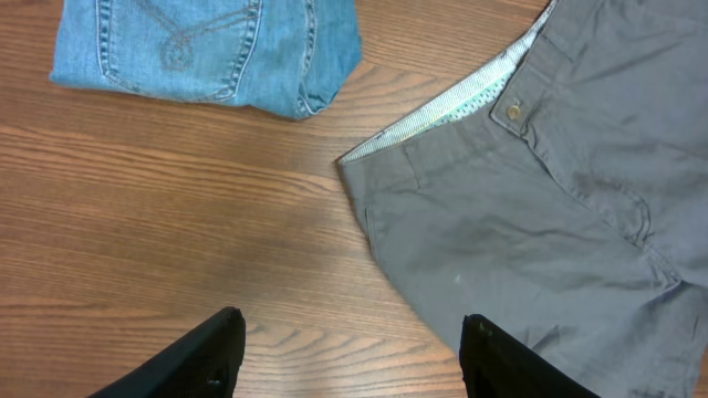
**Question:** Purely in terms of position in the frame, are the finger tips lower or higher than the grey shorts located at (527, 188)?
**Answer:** In the frame, the finger tips appear lower than the grey shorts located at (527, 188).

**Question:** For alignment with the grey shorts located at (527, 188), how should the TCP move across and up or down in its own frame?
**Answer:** Move the gripper 18.8 centimetres right and 8.9 centimetres down.

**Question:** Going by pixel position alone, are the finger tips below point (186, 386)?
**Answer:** No.

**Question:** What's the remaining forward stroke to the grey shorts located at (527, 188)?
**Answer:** About 28.8 centimetres.

